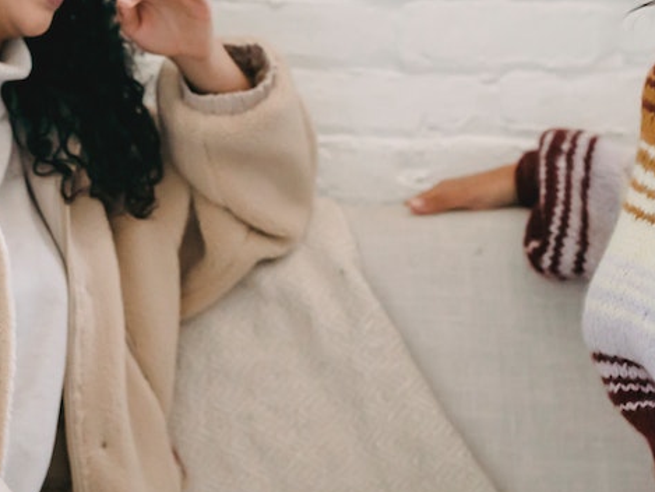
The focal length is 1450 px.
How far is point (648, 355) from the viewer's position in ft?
4.74

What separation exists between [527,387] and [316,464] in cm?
26

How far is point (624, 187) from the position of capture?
1686mm

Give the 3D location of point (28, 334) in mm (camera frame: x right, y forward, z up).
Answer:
(-312, 1535, -92)

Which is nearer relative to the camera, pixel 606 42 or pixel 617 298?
pixel 617 298

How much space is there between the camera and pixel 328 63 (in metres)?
1.88

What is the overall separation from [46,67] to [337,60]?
0.41 metres

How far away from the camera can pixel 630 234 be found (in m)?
1.51

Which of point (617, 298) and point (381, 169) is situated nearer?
point (617, 298)

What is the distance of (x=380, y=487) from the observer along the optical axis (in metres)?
1.69

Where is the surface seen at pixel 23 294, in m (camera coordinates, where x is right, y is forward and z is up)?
(-0.32, 1.53, -0.05)

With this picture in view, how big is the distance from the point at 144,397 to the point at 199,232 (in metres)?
0.22

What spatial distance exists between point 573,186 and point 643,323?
0.29 meters

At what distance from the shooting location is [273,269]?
5.66ft

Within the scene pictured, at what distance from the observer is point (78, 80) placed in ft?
5.37

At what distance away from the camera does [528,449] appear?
1.69m

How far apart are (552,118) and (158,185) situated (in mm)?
535

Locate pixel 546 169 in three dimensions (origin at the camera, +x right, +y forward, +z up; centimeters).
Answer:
(26, 171, 9)

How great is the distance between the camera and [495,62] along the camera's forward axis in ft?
6.12

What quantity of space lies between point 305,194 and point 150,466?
357 mm

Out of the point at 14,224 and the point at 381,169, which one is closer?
the point at 14,224
